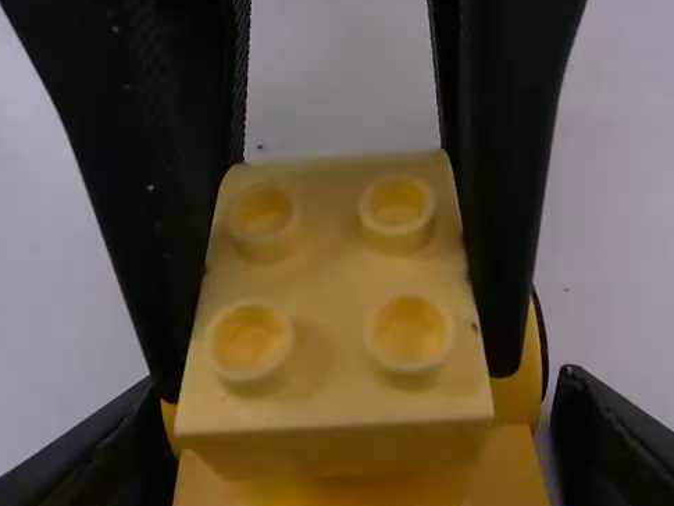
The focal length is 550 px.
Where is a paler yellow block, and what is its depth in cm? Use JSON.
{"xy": [337, 360], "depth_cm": 6.2}
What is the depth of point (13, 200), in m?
0.142
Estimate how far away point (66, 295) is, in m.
0.122
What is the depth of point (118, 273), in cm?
6.2
